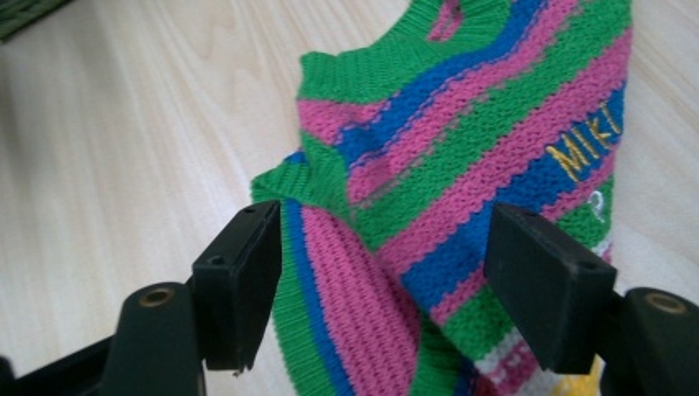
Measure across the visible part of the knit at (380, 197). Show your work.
Real span ≈ 14.5 cm
Edges: (254, 197), (610, 197)
Apparent span = 610 - 254 = 356 px
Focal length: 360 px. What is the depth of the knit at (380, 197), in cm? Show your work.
Depth = focal length · real span / apparent span = 360 · 14.5 / 356 = 14.7 cm
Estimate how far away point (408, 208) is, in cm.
13.5
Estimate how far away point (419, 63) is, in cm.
15.4
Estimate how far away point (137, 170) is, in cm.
19.6
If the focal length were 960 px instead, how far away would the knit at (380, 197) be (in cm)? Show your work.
Depth = focal length · real span / apparent span = 960 · 14.5 / 356 = 39.1 cm
